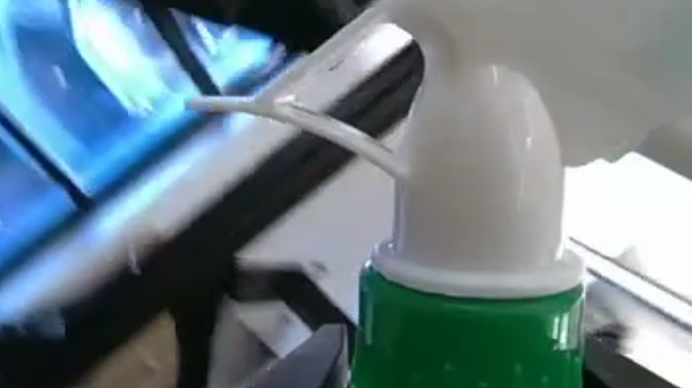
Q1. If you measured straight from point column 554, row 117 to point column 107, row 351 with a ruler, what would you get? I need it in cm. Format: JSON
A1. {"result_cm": 40}

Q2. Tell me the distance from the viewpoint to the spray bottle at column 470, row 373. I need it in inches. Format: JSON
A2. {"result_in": 3}

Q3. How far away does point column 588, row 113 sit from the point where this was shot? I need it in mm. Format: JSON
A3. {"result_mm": 75}

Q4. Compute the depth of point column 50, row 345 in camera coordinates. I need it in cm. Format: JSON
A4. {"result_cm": 40}

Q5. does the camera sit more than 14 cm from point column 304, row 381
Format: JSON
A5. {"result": false}

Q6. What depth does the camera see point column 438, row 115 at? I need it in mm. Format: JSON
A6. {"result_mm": 74}

